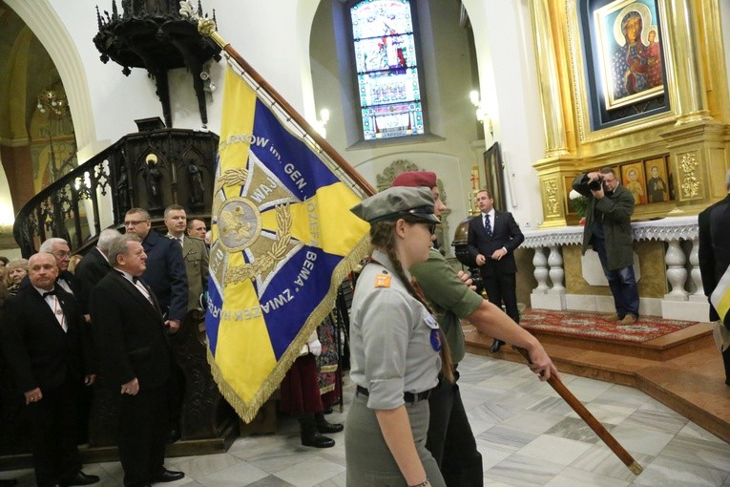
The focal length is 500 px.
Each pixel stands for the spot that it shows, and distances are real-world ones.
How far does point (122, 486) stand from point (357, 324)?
98.5 inches

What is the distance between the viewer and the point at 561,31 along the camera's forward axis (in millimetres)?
6719

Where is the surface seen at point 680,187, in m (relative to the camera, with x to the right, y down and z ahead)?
(3.31, -0.59, 5.27)

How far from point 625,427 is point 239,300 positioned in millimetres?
2429

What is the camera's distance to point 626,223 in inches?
190

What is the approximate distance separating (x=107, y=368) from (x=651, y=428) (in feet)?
10.2

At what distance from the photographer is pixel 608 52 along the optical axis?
251 inches

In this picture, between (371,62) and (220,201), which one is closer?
(220,201)

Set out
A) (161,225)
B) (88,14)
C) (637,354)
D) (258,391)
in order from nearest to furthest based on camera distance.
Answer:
(258,391) → (637,354) → (161,225) → (88,14)

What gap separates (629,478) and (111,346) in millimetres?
2704

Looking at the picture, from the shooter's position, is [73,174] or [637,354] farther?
[73,174]

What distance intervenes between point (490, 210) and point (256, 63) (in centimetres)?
465

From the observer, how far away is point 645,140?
19.6ft

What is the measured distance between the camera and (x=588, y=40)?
257 inches

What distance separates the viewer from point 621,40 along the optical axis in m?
6.21

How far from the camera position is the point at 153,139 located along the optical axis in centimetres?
632

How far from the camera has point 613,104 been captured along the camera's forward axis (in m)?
6.39

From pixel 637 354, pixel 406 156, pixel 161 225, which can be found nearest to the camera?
pixel 637 354

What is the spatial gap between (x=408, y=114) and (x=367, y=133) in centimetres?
121

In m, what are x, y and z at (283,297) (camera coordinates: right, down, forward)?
(-0.41, 0.27, 2.56)

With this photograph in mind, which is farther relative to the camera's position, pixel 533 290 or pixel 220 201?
pixel 533 290

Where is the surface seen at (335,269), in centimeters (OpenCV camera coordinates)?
(-15, 13, 256)

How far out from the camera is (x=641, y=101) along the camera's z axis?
19.9 feet
